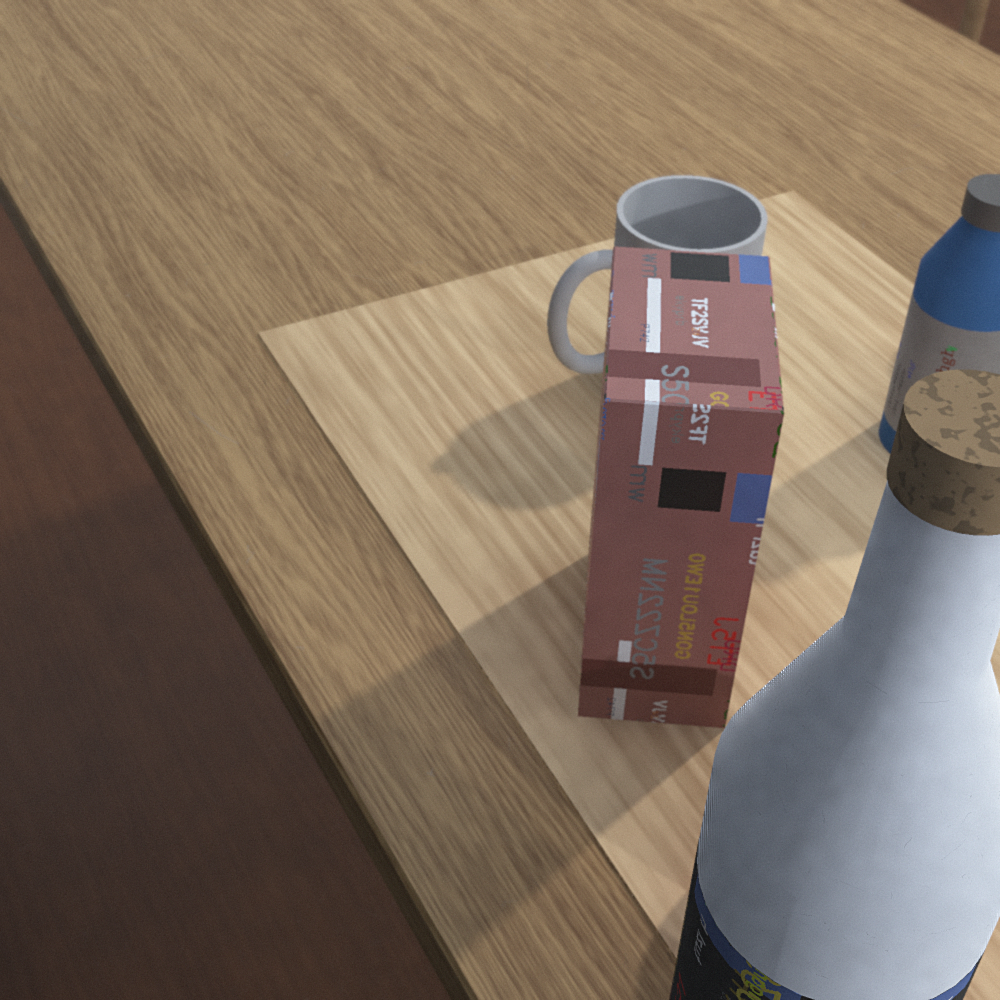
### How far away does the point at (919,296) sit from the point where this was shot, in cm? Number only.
68.4

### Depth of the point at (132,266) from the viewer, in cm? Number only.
86.1

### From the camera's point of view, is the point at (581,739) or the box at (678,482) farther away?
point at (581,739)

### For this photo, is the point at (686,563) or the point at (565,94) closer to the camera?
point at (686,563)

